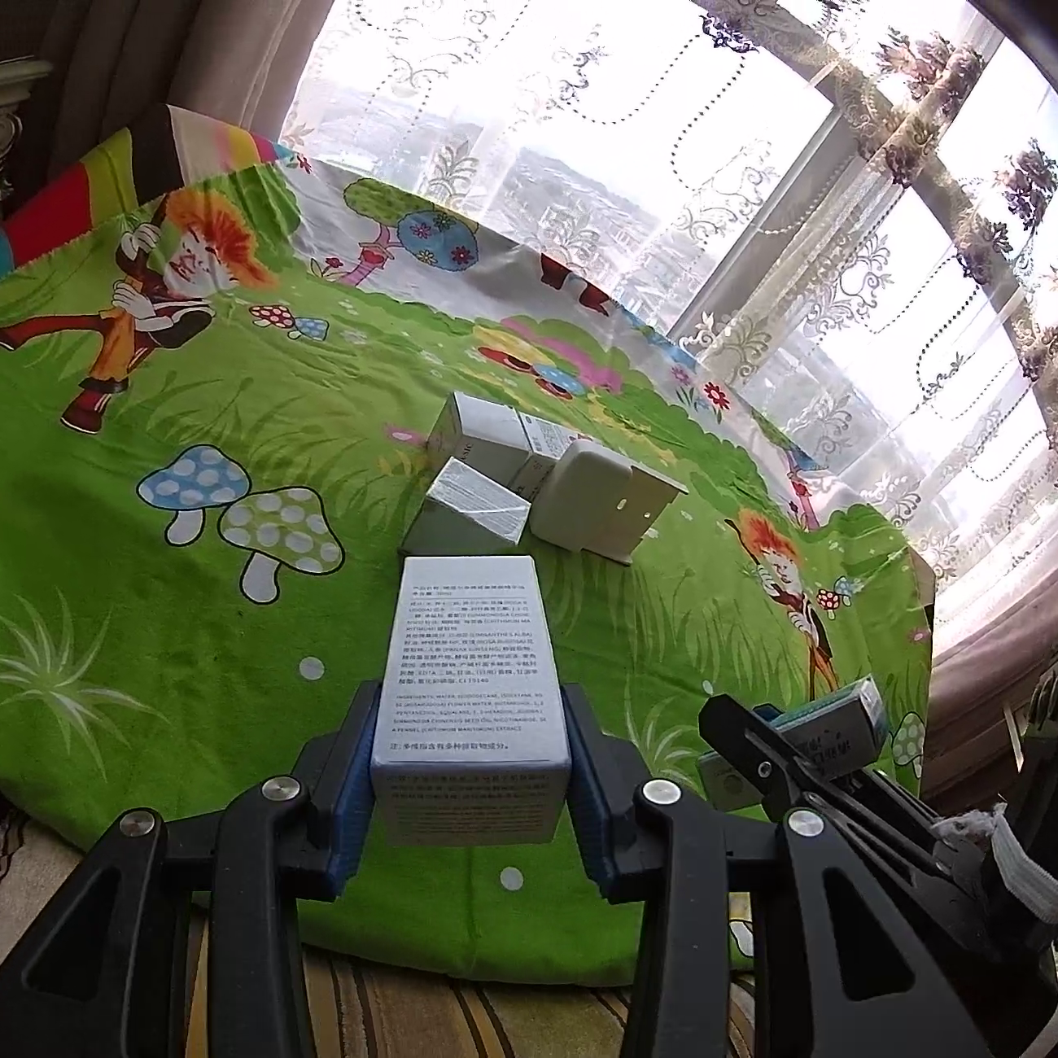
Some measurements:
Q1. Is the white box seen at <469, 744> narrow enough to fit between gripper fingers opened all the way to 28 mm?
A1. No.

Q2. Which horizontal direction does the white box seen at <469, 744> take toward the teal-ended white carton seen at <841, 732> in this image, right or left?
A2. right

